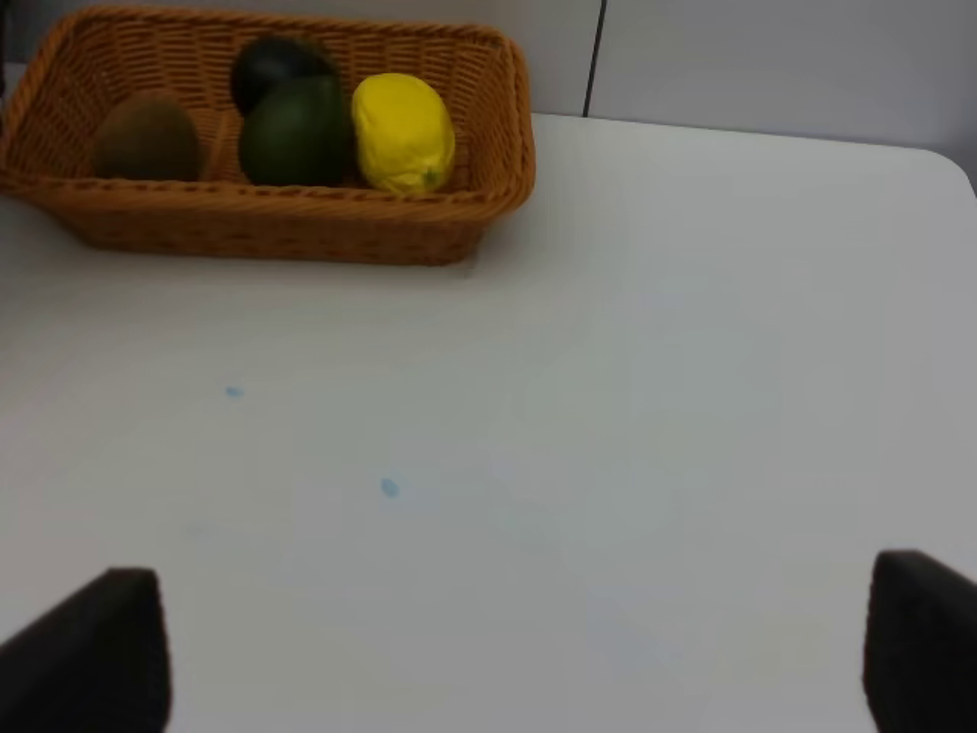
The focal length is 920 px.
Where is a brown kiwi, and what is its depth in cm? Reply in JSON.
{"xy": [147, 141], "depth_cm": 52.7}
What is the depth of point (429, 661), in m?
0.392
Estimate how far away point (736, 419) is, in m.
0.498
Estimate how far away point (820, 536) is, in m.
0.450
